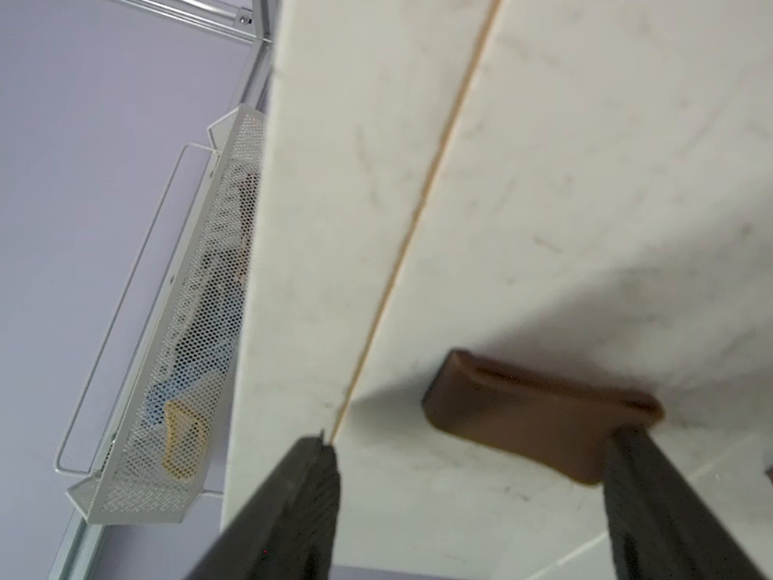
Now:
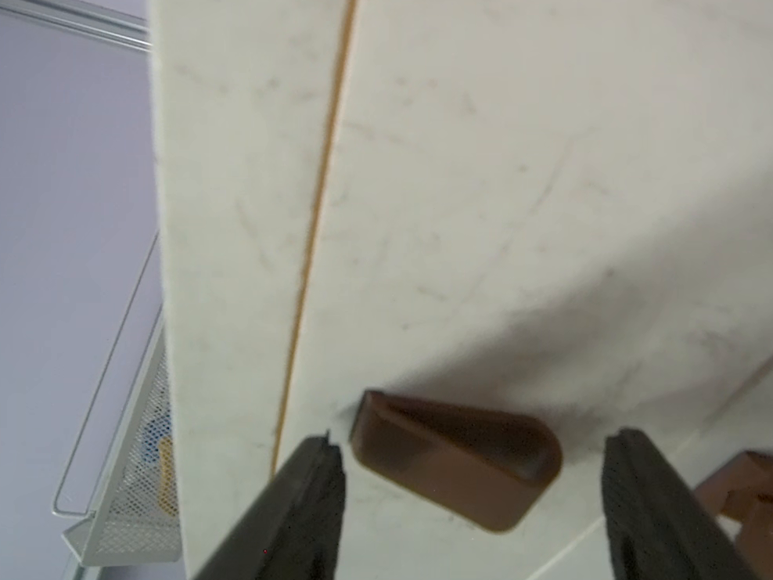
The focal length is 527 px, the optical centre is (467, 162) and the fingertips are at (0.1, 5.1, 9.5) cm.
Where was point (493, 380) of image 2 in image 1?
[588, 344]
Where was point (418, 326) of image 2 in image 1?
[523, 281]
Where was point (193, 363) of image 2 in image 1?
[273, 312]
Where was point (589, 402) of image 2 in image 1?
[686, 371]
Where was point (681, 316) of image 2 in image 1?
out of view
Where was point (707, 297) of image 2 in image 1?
out of view
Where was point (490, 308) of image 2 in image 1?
[607, 264]
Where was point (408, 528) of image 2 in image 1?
[459, 498]
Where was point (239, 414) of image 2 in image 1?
[311, 370]
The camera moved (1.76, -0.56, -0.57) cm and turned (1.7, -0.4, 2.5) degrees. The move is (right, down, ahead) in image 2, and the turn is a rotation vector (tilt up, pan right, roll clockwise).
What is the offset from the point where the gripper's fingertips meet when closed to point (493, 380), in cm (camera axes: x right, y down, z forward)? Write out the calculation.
In image 1: (588, 344)
Lens distortion: small
With the camera's turn undone = (588, 344) rotated by (-1.7, 0.4, -2.5) degrees = (601, 356)
Shift in x = 601 - 493 = 108 px
Pixels from centre = 601 - 467 = 134 px
Depth = (focal length * move right - pixels from centre * move ahead) / shift = (527 * 1.76 - 134 * (-0.57)) / 108 = (927.52 - (-76.38)) / 108 = 1003.9 / 108 = 9.3 cm
Right of the camera: about 0.4 cm
Down from the camera: about 3.6 cm
Offset = (right, down, depth) - fingertips = (0.4, 3.6, 9.3) - (0.1, 5.1, 9.5) = (0.3, -1.5, -0.2) cm
Would closing now pinch that exact spot? maybe
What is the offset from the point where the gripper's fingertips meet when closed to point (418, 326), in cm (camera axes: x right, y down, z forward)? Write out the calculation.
In image 1: (523, 281)
Lens distortion: small
With the camera's turn undone = (523, 281) rotated by (-1.7, 0.4, -2.5) degrees = (533, 295)
Shift in x = 533 - 418 = 115 px
Pixels from centre = 533 - 467 = 66 px
Depth = (focal length * move right - pixels from centre * move ahead) / shift = (527 * 1.76 - 66 * (-0.57)) / 115 = (927.52 - (-37.62)) / 115 = 965.14 / 115 = 8.4 cm
Right of the camera: about -0.8 cm
Down from the camera: about 2.4 cm
Offset = (right, down, depth) - fingertips = (-0.8, 2.4, 8.4) - (0.1, 5.1, 9.5) = (-0.9, -2.7, -1.1) cm
Would closing now pinch that exact spot? no
